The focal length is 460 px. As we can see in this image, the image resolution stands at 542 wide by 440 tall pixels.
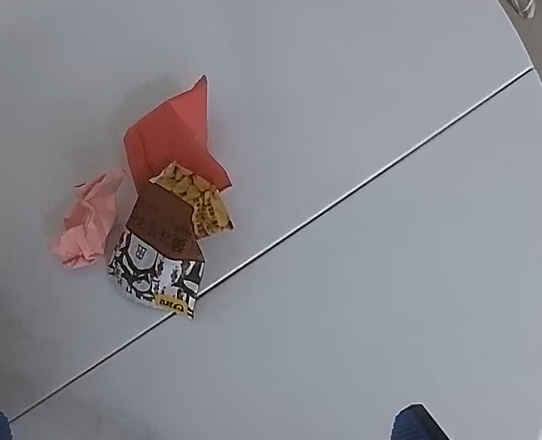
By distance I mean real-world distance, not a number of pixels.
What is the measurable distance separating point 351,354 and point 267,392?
40mm

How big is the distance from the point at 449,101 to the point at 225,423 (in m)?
0.215

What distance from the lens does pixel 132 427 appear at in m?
0.188

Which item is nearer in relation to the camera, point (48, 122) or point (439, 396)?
point (439, 396)

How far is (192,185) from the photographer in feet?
0.685

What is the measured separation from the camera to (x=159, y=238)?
8.03 inches

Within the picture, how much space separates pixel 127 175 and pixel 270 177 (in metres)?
0.073

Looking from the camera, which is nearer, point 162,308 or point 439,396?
point 439,396

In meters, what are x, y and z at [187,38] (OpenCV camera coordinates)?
(-0.054, -0.126, 0.300)

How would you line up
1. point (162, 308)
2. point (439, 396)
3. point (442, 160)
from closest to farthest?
point (439, 396) < point (162, 308) < point (442, 160)

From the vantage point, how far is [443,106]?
0.255 m

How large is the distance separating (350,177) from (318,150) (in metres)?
0.023

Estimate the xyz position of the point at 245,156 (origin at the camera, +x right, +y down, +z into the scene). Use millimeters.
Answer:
(-13, -34, 249)

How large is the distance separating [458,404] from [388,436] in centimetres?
3.5

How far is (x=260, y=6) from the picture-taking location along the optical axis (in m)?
0.309

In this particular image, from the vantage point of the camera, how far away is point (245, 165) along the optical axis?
24.6 centimetres

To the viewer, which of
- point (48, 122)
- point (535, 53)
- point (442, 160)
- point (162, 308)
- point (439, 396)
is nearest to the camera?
point (439, 396)

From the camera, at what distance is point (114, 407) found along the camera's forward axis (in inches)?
7.57

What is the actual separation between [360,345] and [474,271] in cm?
6.8

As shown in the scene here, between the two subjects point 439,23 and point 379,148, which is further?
point 439,23

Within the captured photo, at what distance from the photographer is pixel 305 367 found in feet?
0.641

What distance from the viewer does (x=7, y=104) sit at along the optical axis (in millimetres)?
295

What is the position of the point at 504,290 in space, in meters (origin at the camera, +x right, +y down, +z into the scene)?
(0.115, 0.030, 0.204)
